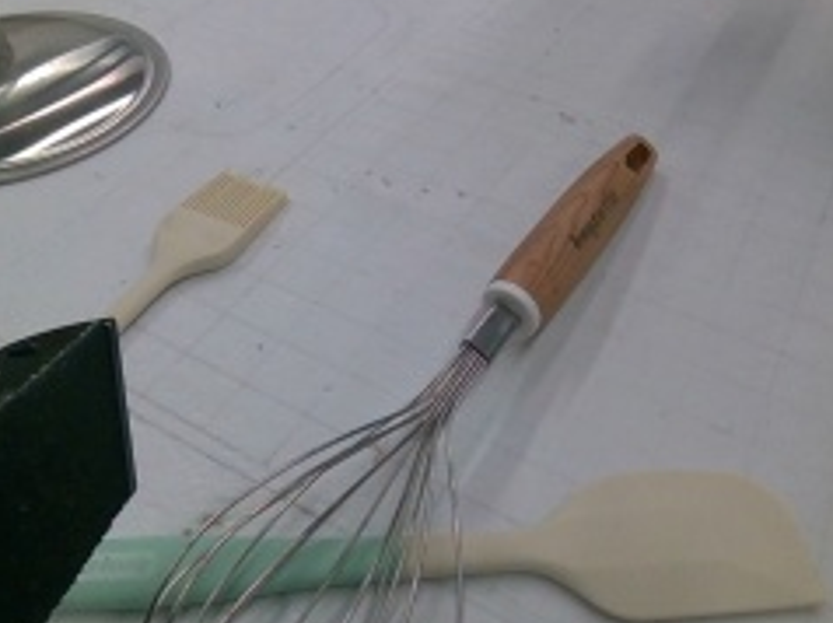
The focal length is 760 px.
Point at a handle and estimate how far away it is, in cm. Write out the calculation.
Location: (544, 271)
Edges: (547, 211), (600, 251)
Size in pixels = √((600 - 547)² + (251 - 211)²) = 66 px
True size ≈ 2.2 cm
Distance from the camera = focal length × true size / size in pixels = 760 × 2.2 / 66 = 25.3 cm
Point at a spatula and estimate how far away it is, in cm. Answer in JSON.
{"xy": [222, 215], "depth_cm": 28.2}
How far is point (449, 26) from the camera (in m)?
0.397
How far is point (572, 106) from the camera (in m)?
0.346
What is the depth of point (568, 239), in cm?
24.8
